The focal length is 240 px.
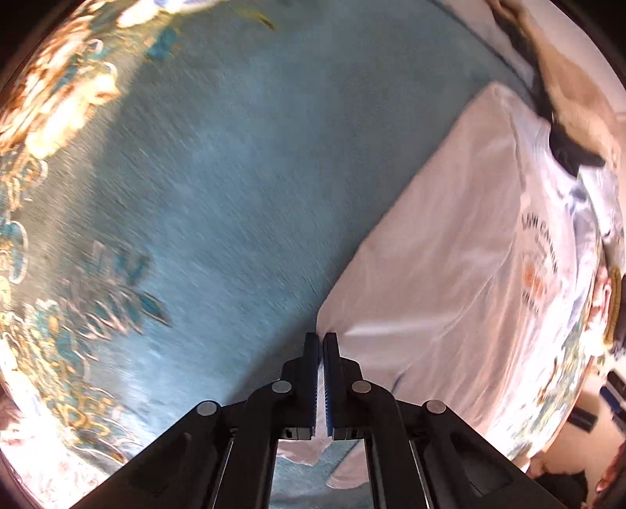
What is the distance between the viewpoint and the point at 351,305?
13.8 centimetres

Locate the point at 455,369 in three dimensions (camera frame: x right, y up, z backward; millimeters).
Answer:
(134, -96, -183)

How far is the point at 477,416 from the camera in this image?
0.641 feet

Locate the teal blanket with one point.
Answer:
[235,176]

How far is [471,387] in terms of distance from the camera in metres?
0.190

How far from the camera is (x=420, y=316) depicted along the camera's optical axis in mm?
151

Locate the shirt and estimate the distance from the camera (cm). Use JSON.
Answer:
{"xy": [462, 274], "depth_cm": 15.2}

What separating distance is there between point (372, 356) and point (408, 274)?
58 mm

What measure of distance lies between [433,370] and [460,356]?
1.50 inches

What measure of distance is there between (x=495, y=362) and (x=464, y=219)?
0.574 ft

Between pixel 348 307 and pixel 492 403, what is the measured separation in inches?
10.02

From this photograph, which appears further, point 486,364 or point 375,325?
point 486,364

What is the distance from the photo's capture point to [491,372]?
0.647ft

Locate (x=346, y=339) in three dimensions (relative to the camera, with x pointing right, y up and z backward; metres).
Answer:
(0.020, -0.042, -0.136)

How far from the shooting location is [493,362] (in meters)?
0.197

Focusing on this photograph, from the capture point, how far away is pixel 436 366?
17.5 cm

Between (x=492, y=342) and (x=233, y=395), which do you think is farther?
(x=492, y=342)

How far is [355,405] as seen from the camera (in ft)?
0.226
